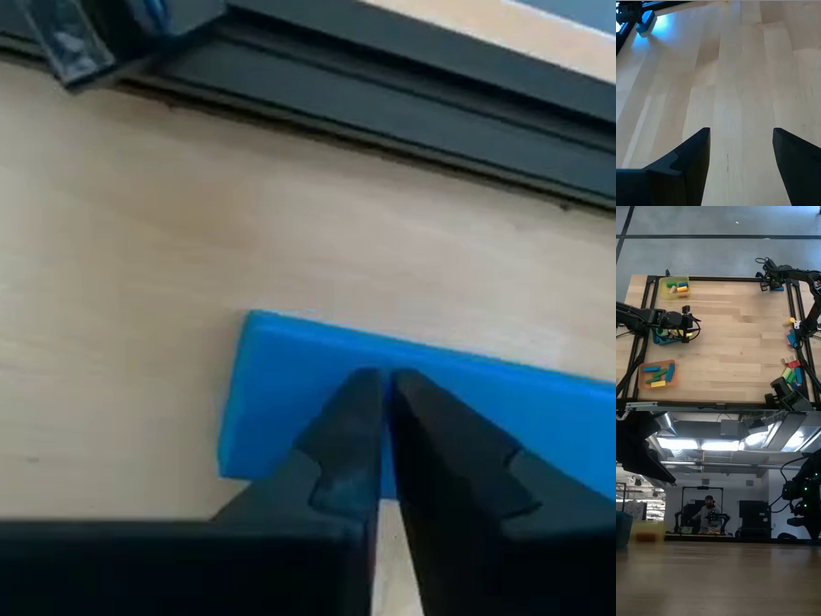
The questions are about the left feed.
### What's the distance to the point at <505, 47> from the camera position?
I'd estimate 0.110 meters.

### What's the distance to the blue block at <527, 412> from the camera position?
I'd estimate 0.117 meters.

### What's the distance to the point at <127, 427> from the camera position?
I'd estimate 0.121 meters.

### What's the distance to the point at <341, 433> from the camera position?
I'd estimate 0.078 meters.

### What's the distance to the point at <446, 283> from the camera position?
I'd estimate 0.128 meters.

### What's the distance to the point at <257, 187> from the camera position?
I'd estimate 0.119 meters.

